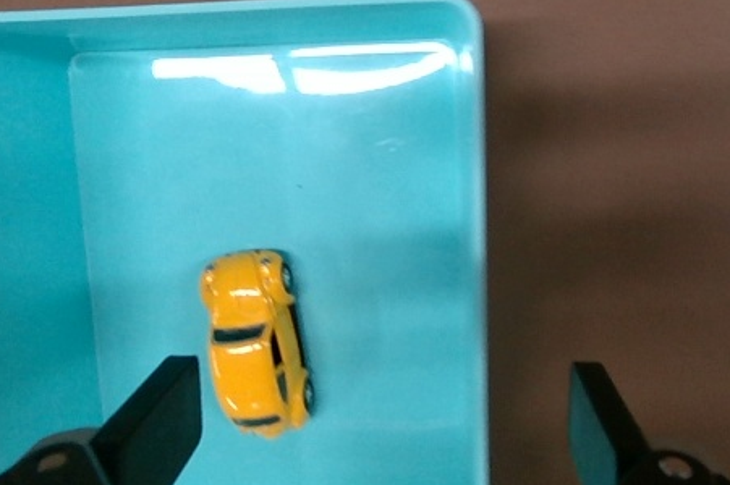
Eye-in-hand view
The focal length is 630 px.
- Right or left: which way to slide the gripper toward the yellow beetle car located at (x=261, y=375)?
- Left
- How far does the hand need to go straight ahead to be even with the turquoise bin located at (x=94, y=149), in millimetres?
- 199 millimetres
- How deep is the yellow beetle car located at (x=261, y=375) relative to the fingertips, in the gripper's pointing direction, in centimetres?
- 15.7 centimetres
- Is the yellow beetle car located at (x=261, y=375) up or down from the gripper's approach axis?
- Down
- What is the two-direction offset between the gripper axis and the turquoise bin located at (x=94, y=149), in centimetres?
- Left 18.0 centimetres and up 5.1 centimetres
